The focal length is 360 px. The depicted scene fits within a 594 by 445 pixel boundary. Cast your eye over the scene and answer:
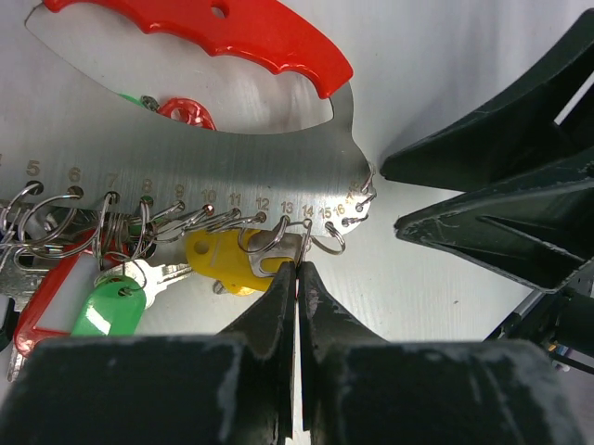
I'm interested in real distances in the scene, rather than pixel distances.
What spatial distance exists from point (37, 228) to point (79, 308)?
0.028m

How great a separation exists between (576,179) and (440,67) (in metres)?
0.116

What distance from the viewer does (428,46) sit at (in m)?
0.208

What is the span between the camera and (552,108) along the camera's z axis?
0.177m

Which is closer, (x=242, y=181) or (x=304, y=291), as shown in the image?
(x=304, y=291)

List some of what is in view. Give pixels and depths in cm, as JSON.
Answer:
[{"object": "grey metal plate", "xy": [232, 171], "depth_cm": 13.3}, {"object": "red grip", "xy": [232, 32], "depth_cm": 12.6}]

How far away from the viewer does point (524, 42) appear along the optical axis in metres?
0.268

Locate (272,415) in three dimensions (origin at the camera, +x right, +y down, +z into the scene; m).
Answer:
(-0.005, 0.034, 0.063)

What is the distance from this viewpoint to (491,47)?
9.62 inches

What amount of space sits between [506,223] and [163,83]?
0.492 feet

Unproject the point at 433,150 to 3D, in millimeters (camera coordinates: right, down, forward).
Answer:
(70, -38, 192)

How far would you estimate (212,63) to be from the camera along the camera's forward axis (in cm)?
13.9

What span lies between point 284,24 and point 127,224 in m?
0.092

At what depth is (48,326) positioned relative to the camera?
0.114 meters

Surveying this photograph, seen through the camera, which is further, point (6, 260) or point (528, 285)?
point (528, 285)

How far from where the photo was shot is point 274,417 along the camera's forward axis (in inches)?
2.47

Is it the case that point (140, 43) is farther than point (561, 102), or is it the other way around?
point (561, 102)

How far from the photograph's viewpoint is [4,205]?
0.349 feet
